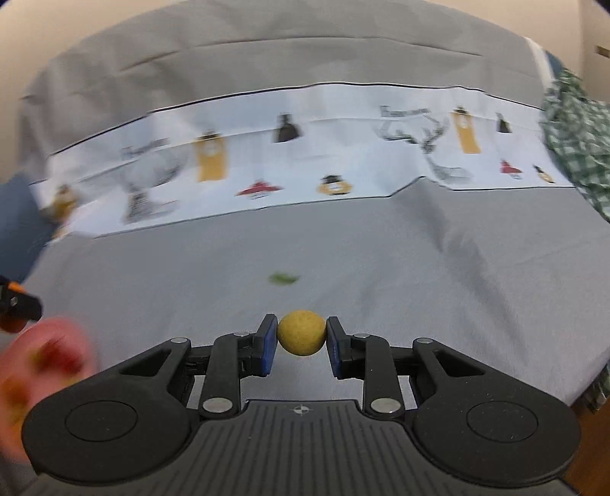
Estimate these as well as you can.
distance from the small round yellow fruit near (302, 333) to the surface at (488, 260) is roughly 32.5 cm
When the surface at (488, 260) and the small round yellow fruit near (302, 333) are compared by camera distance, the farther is the surface at (488, 260).
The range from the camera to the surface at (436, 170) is 52.3 cm.
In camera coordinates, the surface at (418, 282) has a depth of 32.5 cm.
